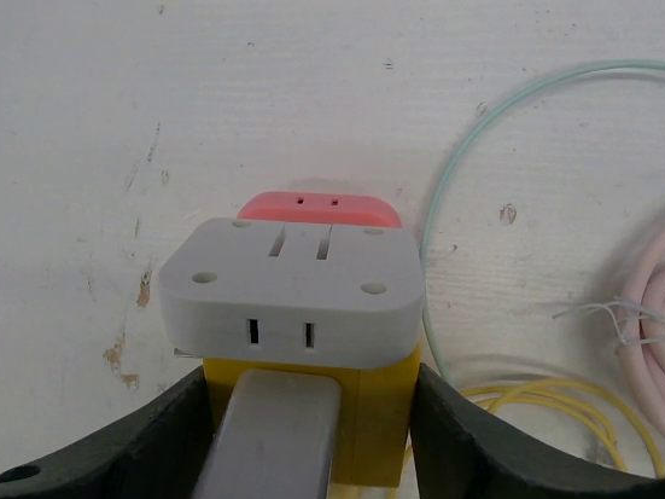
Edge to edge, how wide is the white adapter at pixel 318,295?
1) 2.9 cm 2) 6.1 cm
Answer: 2)
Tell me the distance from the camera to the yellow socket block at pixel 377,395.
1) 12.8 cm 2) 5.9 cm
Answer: 1)
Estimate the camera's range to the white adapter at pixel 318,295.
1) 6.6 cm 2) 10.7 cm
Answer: 2)
